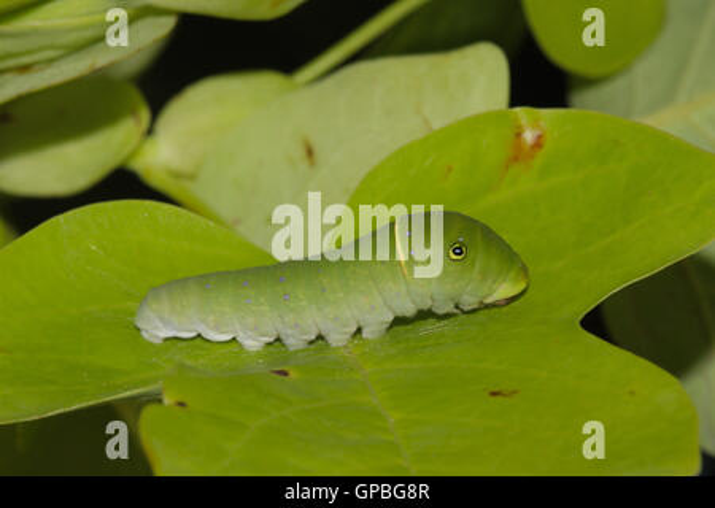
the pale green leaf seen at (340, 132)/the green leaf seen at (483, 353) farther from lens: the pale green leaf
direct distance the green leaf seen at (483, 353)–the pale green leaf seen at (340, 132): 4.4 cm
